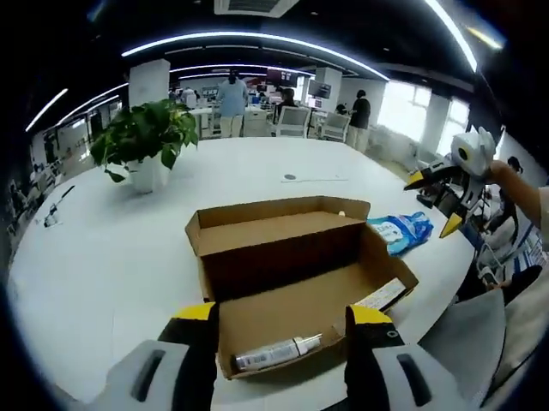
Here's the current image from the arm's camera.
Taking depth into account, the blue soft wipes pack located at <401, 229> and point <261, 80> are 645.8 cm apart.
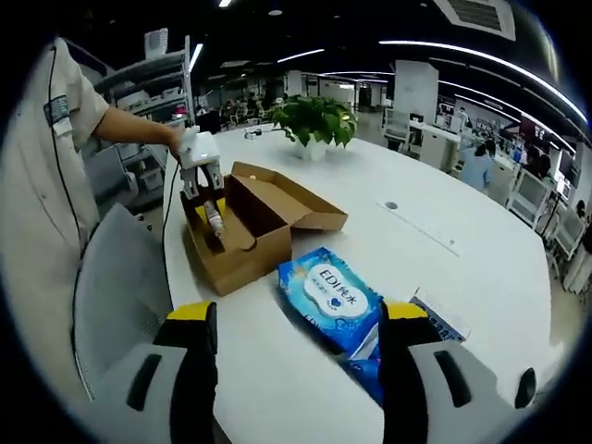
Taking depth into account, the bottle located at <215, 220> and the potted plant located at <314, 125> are 55.4 cm apart.
